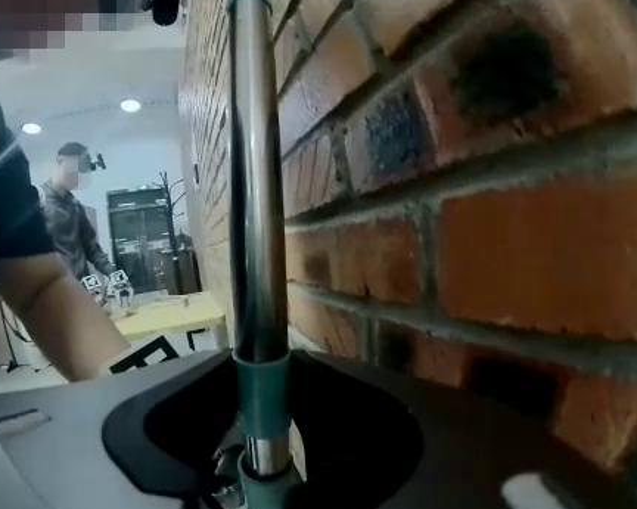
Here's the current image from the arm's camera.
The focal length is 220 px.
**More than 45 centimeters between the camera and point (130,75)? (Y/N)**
Y

